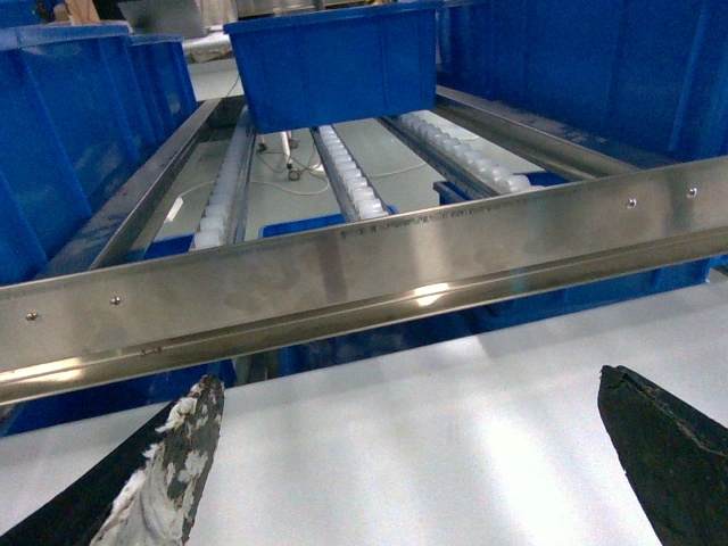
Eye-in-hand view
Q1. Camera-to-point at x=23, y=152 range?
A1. The picture puts the point at x=23, y=152 at a depth of 336 mm.

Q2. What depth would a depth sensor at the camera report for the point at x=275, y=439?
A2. The camera is separated from the point at x=275, y=439 by 392 mm.

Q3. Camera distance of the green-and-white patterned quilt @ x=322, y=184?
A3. I can't find the green-and-white patterned quilt in this picture.

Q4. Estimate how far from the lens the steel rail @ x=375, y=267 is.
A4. The z-distance from the camera to the steel rail @ x=375, y=267 is 353 mm.

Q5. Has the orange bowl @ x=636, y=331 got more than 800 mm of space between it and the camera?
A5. I don't see any orange bowl in this image.

